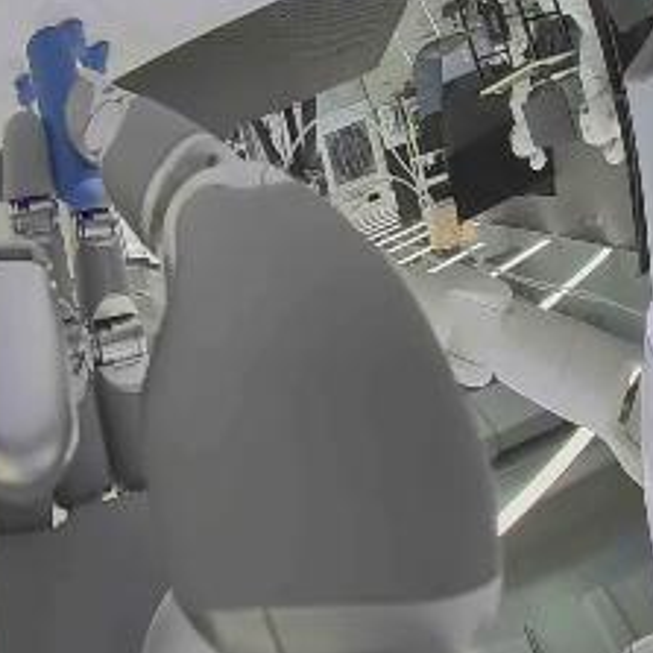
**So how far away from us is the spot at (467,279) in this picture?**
about 485 millimetres

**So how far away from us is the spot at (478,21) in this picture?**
about 2090 millimetres

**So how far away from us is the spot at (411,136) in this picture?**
about 3619 millimetres

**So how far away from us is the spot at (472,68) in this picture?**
about 2299 millimetres

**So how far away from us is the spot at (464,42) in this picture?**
about 1978 millimetres

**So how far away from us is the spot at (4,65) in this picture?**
about 171 millimetres

